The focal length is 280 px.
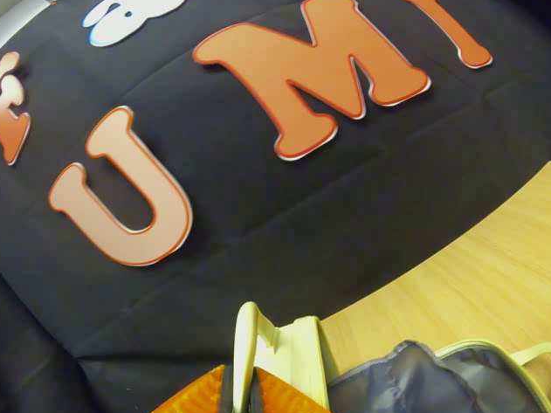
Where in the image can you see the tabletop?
(492, 284)

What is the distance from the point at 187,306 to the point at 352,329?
1.319 ft

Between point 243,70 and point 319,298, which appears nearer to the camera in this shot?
point 243,70

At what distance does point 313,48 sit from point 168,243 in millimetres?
558

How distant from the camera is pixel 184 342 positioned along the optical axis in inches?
24.56

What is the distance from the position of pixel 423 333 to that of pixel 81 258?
793mm

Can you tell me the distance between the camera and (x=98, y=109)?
1.578ft

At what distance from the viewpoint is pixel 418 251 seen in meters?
0.639

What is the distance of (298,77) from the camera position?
1.640ft

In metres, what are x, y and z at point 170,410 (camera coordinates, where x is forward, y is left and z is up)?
(0.074, 0.038, -0.087)

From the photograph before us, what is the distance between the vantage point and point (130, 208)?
0.536 metres

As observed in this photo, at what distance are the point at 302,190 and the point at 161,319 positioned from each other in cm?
48.8

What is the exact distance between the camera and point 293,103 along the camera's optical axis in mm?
513

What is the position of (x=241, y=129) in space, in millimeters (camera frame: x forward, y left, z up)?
(522, 61, 171)

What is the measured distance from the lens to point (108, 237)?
54.5 centimetres

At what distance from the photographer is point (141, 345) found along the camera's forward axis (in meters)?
0.589
